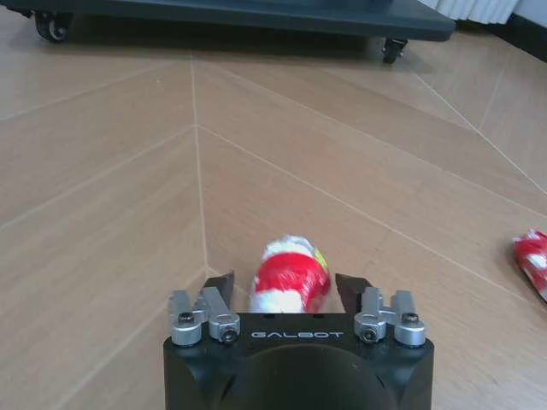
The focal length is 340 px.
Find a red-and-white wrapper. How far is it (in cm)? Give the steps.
Pixel: (290, 275)
Opposite edges: (255, 274), (329, 274)
Size in the image = 329 - 255 = 74 px
True size ≈ 4.6 cm
Depth = focal length × true size / size in the image = 340 × 4.6 / 74 = 21.1 cm
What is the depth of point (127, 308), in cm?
21.8
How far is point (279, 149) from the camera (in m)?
0.37
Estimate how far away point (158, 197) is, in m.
0.29
